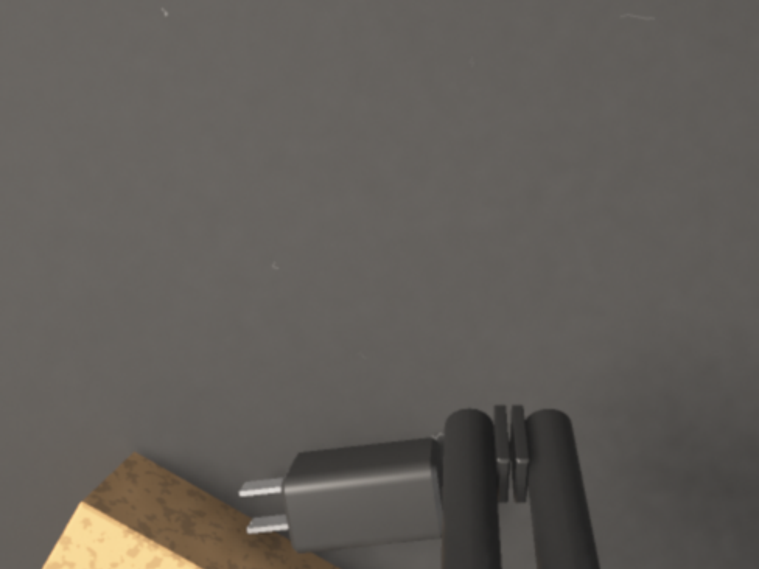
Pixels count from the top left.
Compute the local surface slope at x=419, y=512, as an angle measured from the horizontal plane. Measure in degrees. 0
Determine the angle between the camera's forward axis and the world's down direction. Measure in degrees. 13
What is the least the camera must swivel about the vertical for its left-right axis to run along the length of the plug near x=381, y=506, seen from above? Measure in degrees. 9
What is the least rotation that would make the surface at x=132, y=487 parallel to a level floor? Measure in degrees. 90
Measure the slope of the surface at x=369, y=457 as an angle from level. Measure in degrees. 90
